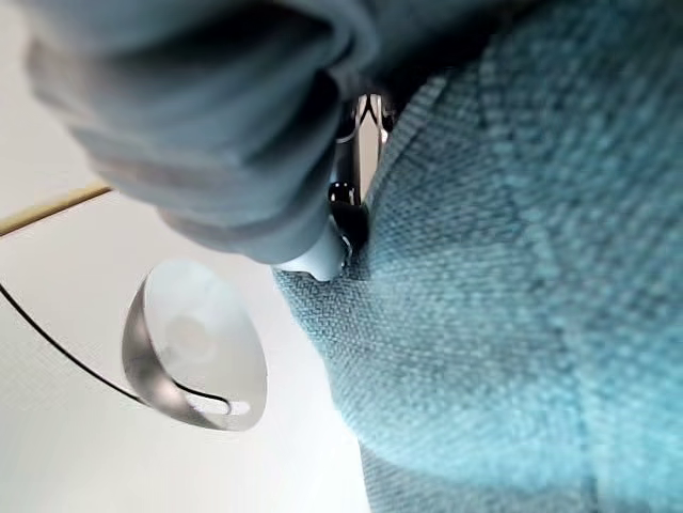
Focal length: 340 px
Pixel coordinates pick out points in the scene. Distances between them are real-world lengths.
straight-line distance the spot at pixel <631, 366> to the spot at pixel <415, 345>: 4.8 centimeters.
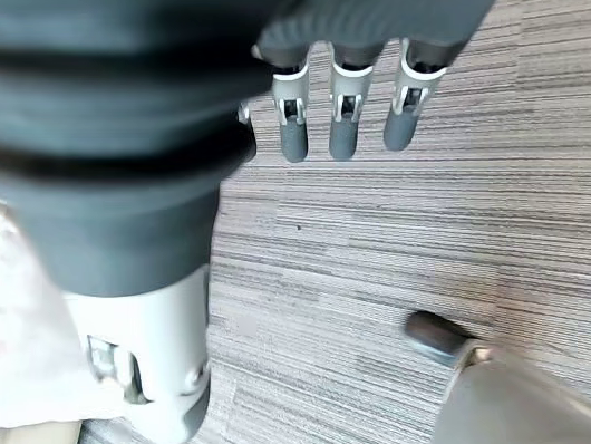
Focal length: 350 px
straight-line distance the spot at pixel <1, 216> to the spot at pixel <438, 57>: 76.7 centimeters.
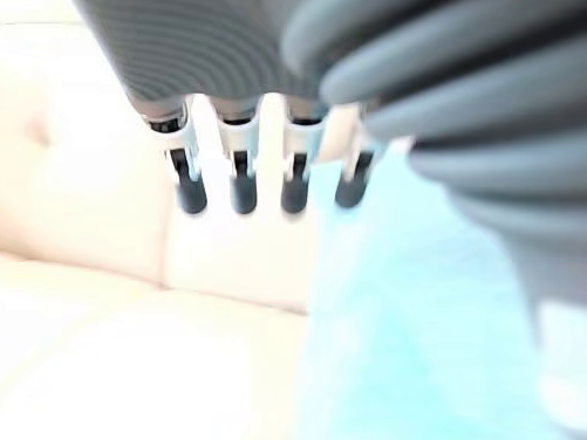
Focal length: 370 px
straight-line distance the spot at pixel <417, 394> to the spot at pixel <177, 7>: 22.6 centimeters.
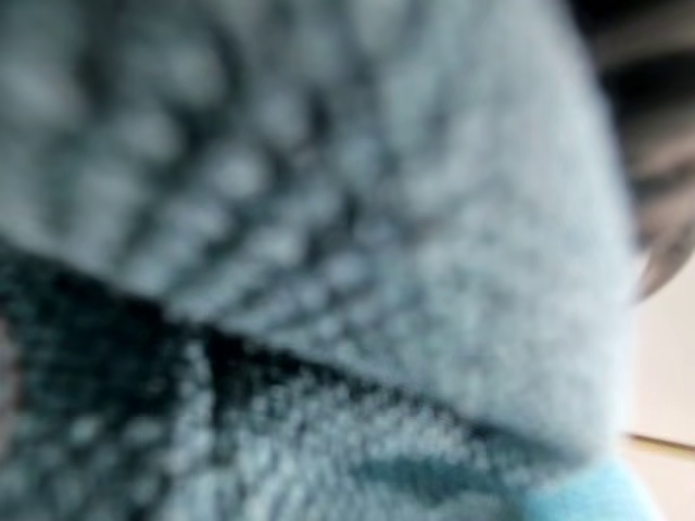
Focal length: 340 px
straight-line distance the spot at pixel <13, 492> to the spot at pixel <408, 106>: 6.7 centimeters.
